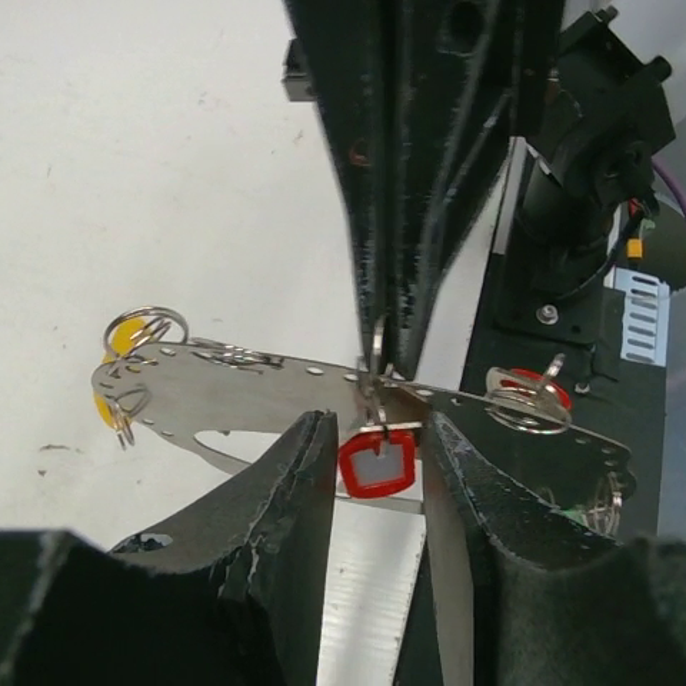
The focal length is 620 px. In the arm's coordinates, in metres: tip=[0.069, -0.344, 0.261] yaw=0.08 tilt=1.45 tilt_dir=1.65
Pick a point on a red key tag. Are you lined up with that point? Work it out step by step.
Red key tag: pixel (378, 468)
Spot straight below the gripper: (373, 458)
Error right in the image ≈ 0.002 m
Error up in the image ≈ 0.000 m
Image right, in the arm's axes = (cos(yaw), sin(yaw)) = (cos(0.08), sin(0.08)) = (0.997, 0.080)
Image up, in the arm's axes = (-sin(yaw), cos(yaw)) = (-0.080, 0.997)
Move = error right · image right + error up · image up = 0.002 · (0.997, 0.080) + 0.000 · (-0.080, 0.997) = (0.002, 0.000) m
Goal = tip + move = (0.069, -0.344) + (0.002, 0.000) = (0.071, -0.344) m
Length of the move = √(0.002² + 0.000²) = 0.002 m
Lined up (within 0.02 m)? 0.002 < 0.02, so yes
